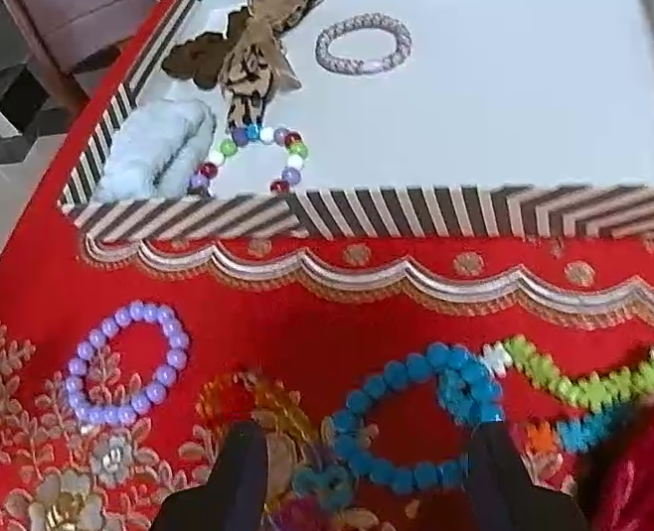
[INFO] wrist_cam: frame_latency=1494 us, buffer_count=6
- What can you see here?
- Several beaded bracelets, a braided ring-shaped band, brown and leopard-print fabric pieces, a fluffy pale blue item and a tray with a patterned rim.
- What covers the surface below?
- A red cloth with floral decoration.
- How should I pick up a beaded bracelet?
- Grip it gently by its beads and lift without pulling, so the string doesn't stretch or snap.
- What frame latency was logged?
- The logged frame latency was 1494 us.
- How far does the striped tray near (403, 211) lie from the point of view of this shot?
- It's 25.7 cm away.
